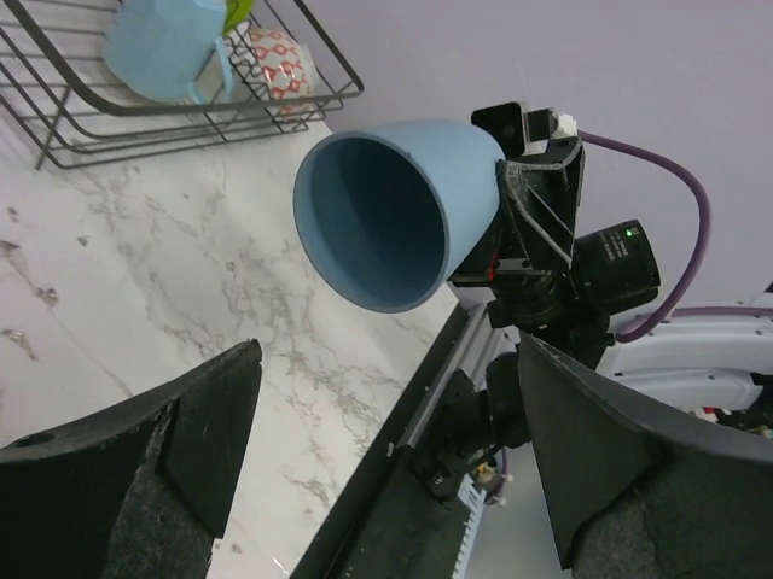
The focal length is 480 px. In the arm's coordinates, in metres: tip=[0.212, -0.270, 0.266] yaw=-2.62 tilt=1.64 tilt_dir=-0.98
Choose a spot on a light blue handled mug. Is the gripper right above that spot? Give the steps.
Light blue handled mug: pixel (395, 202)
Going straight down, the gripper lands at: (97, 541)
Offset right in the picture: about 0.020 m
Offset up in the picture: about 0.120 m
Picture right, in the arm's axes = (cos(yaw), sin(yaw)) = (cos(-2.62), sin(-2.62)) = (-0.867, -0.498)
Picture up, in the arm's axes = (-sin(yaw), cos(yaw)) = (0.498, -0.867)
Move = offset right * picture right + offset up * picture up = 0.020 * (-0.867, -0.498) + 0.120 * (0.498, -0.867) = (0.042, -0.114) m
New position = tip + move = (0.212, -0.270) + (0.042, -0.114) = (0.254, -0.384) m
Distance to move = sqrt(0.042^2 + (-0.114)^2) = 0.121 m
Lined up (within 0.02 m)? 0.121 >= 0.02, so no
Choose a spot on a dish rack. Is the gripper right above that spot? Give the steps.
Dish rack: pixel (74, 109)
Going straight down, the gripper lands at: (97, 541)
Offset right in the picture: about -0.163 m
Offset up in the picture: about 0.316 m
Picture right, in the arm's axes = (cos(yaw), sin(yaw)) = (cos(-2.62), sin(-2.62)) = (-0.867, -0.498)
Picture up, in the arm's axes = (-sin(yaw), cos(yaw)) = (0.498, -0.867)
Move = offset right * picture right + offset up * picture up = -0.163 * (-0.867, -0.498) + 0.316 * (0.498, -0.867) = (0.299, -0.193) m
New position = tip + move = (0.212, -0.270) + (0.299, -0.193) = (0.511, -0.463) m
Distance to move = sqrt(0.299^2 + (-0.193)^2) = 0.356 m
Lined up (within 0.02 m)? 0.356 >= 0.02, so no
